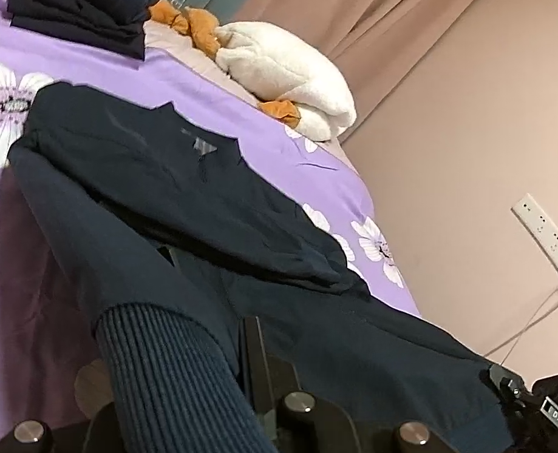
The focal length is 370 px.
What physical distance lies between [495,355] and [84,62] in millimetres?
1347

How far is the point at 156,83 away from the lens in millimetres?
697

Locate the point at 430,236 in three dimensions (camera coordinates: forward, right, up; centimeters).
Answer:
(136.6, 58.9, -3.4)

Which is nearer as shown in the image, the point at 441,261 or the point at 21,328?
the point at 21,328

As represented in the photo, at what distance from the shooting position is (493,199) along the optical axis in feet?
3.988

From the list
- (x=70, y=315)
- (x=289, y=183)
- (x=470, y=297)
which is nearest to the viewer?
(x=70, y=315)

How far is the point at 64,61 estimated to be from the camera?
1.685ft

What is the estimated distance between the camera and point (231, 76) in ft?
3.157

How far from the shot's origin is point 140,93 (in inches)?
24.85

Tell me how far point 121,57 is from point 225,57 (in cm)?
33.5

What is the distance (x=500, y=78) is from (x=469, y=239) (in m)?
0.728

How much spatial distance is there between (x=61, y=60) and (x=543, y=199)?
1413 mm

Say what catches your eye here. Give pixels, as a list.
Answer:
- wall socket strip (552, 242)
- dark navy jacket (203, 197)

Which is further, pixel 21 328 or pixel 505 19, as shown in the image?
pixel 505 19

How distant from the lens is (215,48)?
90.2 centimetres

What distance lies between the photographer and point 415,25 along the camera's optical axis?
1.524 metres

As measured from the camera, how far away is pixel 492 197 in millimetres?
1221

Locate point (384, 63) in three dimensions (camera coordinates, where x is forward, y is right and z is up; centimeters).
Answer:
(163.8, 52.7, 77.5)
